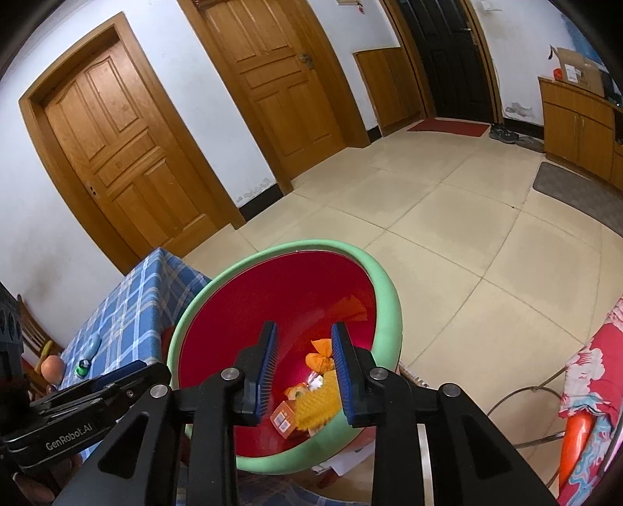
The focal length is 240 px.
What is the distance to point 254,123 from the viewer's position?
1.41 m

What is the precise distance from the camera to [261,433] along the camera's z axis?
26.6cm

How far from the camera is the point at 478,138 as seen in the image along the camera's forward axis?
4.387ft

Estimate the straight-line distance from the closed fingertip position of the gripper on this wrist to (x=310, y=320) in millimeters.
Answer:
228

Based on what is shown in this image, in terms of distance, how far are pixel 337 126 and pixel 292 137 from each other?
0.49 m

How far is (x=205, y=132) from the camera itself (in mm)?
1272

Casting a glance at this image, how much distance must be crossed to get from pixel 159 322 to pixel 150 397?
25.7 centimetres

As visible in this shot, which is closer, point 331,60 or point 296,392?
point 296,392

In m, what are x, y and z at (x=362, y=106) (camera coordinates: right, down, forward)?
(0.496, -1.407, 1.741)

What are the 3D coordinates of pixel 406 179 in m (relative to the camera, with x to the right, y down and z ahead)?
(0.598, -0.523, 1.287)

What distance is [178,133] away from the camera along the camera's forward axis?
1.19m

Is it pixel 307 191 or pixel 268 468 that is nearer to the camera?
pixel 268 468

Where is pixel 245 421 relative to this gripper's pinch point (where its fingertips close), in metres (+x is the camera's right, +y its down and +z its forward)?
(-0.021, 0.015, -0.063)

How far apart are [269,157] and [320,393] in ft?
5.33

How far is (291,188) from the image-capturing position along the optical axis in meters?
1.77

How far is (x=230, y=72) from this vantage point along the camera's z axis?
1151 millimetres

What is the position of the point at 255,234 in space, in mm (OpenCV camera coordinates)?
(-329, -208, 1518)

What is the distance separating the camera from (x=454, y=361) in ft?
1.76

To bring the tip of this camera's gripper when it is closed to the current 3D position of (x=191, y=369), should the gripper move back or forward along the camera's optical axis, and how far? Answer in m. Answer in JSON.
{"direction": "forward", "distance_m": 0.107}

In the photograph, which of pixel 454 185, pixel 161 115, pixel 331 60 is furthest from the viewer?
pixel 331 60

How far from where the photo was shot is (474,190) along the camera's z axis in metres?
0.97

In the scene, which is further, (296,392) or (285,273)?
(296,392)

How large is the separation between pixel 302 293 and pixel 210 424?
10.30 inches

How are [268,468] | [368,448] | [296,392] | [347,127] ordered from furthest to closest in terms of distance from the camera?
[347,127], [296,392], [368,448], [268,468]

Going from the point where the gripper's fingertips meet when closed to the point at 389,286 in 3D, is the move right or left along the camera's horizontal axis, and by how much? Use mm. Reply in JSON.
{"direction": "right", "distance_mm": 58}

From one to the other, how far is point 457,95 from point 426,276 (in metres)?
2.16

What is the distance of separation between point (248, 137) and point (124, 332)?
152.3cm
